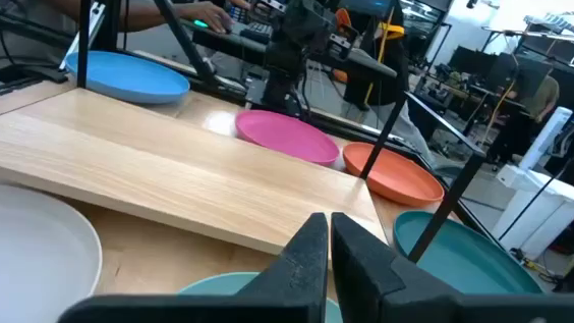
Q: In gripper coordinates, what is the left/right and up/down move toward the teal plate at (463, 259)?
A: right: 0.221 m / down: 0.228 m
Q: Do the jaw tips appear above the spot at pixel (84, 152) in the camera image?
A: no
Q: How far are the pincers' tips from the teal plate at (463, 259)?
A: 0.433 m
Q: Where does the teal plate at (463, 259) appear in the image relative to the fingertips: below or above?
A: below
